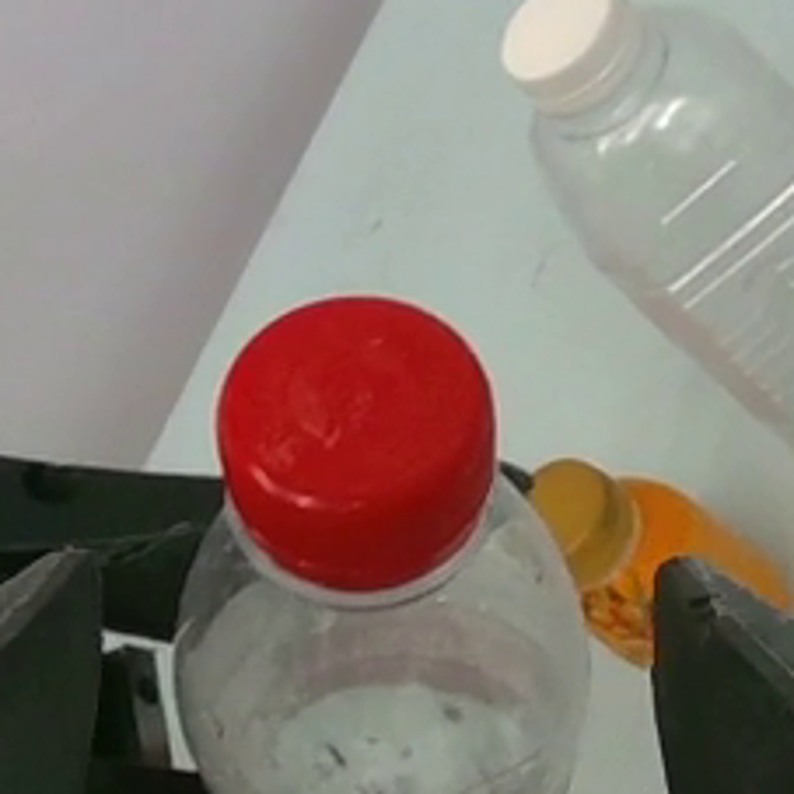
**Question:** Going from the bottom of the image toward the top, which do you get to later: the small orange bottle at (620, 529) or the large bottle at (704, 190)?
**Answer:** the large bottle

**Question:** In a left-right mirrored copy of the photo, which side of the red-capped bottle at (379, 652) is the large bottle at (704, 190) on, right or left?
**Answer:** left

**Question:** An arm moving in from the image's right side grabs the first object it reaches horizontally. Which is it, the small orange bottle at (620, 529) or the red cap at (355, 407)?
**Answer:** the small orange bottle

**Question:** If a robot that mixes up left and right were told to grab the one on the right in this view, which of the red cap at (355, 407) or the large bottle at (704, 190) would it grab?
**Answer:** the red cap

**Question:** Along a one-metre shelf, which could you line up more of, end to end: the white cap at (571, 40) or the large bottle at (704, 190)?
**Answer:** the white cap

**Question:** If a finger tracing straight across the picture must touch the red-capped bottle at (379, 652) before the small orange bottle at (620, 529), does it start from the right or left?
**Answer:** left

